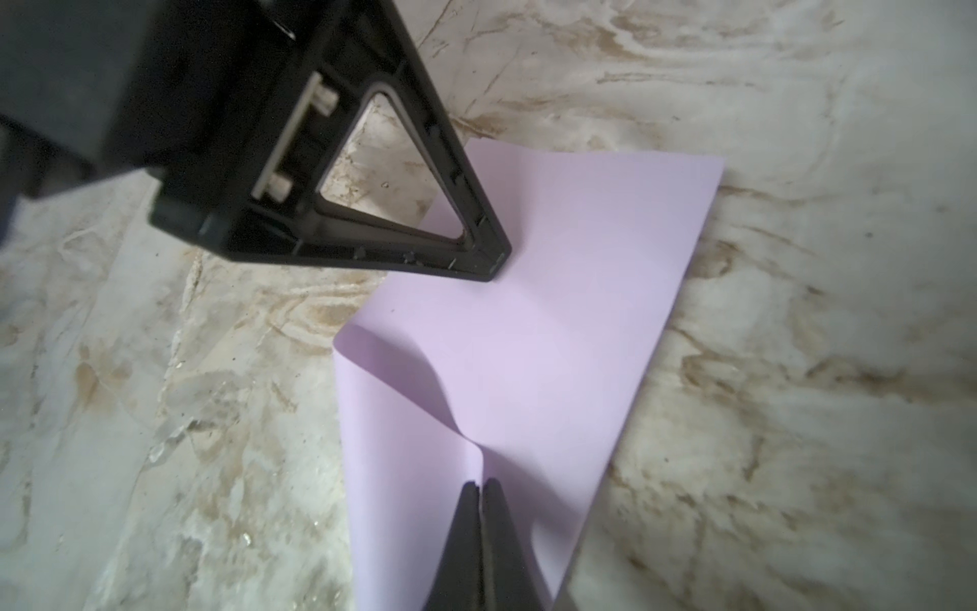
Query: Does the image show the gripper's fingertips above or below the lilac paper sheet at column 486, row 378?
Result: below
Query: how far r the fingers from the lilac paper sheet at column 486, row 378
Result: approx 32 mm
